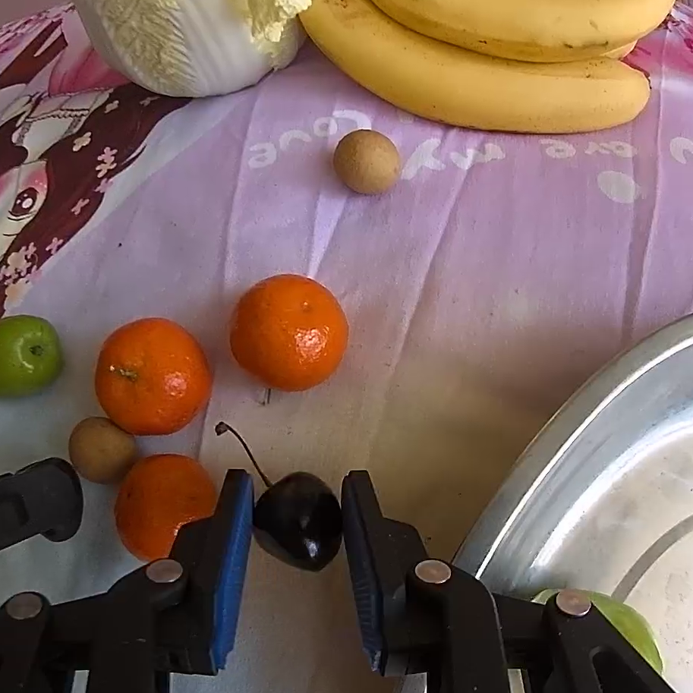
Which way do you tap the orange near (289, 323), left or right in this view, to close the gap between it and the green fruit near (15, 357)?

left

Which direction, right or left, would a camera pan that heads toward the metal bowl near (609, 495)?

right

If the image were mirrored left to right before planning, on which side, right or left, would the green fruit near (15, 357) appear?

right

